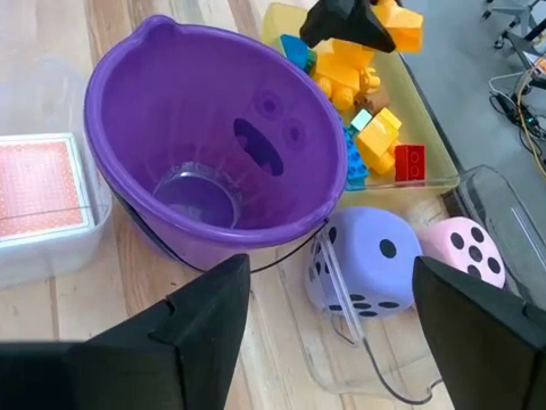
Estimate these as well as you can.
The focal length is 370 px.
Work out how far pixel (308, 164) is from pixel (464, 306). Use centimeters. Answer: about 22.3 centimeters
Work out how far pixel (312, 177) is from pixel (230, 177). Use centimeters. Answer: about 10.7 centimeters
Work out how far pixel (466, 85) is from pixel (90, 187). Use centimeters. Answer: about 283.4 centimeters
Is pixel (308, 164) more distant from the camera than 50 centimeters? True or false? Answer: false
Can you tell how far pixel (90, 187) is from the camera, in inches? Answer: about 11.8 inches
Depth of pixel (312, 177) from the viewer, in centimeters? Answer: about 28.4 centimeters
